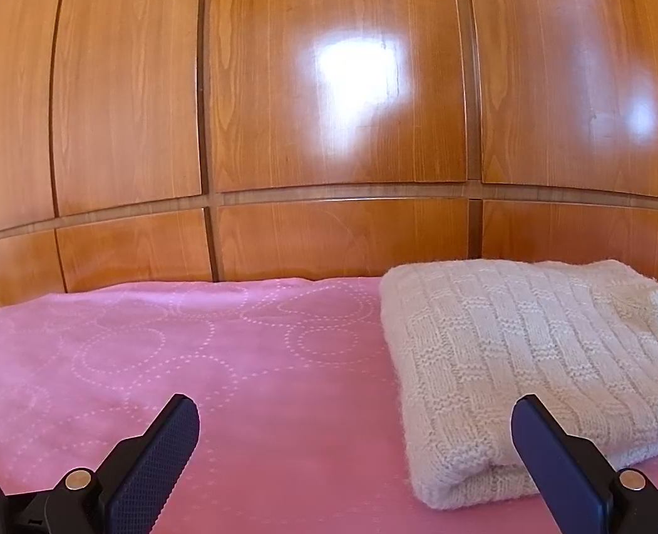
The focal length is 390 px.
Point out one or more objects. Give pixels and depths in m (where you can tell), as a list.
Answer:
- glossy wooden wardrobe wall [343,81]: 0.456 m
- cream knitted sweater [538,362]
- pink bedcover [230,362]: 0.327 m

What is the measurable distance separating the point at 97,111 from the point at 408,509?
2.105 ft

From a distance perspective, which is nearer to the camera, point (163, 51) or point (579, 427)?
point (579, 427)

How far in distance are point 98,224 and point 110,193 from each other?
2.54 inches

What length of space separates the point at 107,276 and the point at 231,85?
0.383 meters

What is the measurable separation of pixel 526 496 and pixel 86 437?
297mm

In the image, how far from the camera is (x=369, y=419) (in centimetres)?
25.5

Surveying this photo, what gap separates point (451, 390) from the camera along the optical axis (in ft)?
0.691

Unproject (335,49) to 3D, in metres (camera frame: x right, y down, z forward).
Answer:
(0.004, -0.281, 0.441)

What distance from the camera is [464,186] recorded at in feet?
1.604

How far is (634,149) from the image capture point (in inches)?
16.66

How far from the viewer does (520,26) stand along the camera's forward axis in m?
0.402

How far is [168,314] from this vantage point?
0.434m

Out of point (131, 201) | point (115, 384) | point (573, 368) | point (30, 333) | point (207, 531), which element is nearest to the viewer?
point (207, 531)

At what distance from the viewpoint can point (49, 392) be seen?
0.890 ft

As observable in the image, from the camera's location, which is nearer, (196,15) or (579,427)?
(579,427)

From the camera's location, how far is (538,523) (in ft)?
0.488

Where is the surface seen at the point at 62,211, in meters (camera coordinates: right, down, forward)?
(-0.475, -0.106, 0.562)
